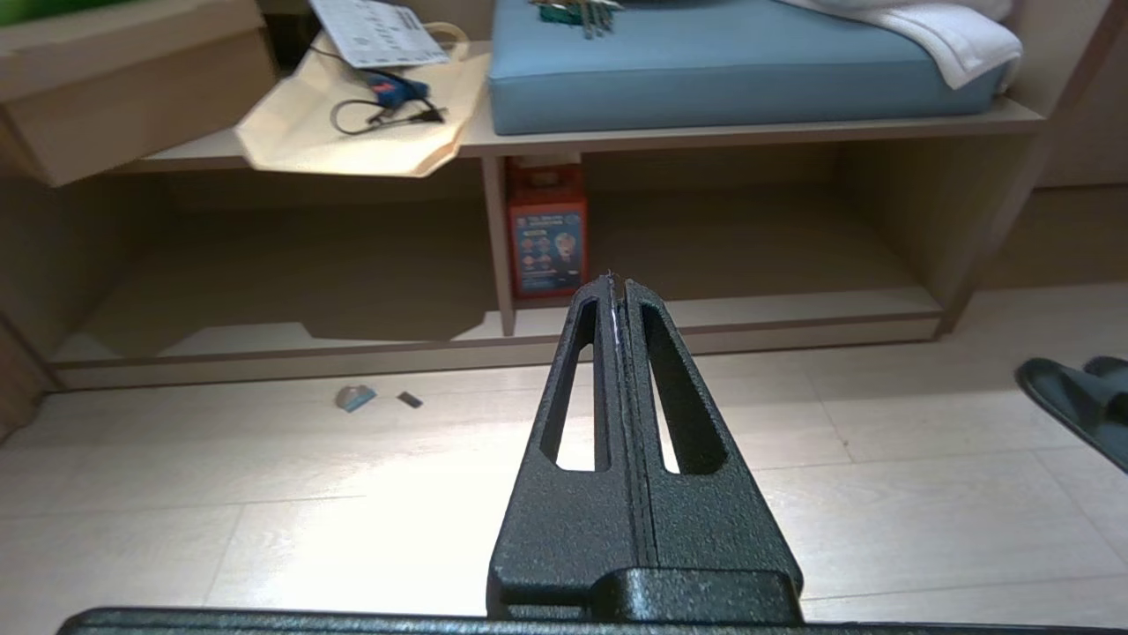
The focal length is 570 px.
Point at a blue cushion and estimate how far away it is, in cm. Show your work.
Location: (702, 63)
Edge pixels: (492, 67), (936, 67)
Span in the image = 936 - 492 = 444 px
Physical span: about 60.0 cm
Depth = focal length * physical span / span in the image = 570 * 60.0 / 444 = 77.0 cm
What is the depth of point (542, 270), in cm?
103.2
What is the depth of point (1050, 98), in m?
0.798
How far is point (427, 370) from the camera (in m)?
1.027
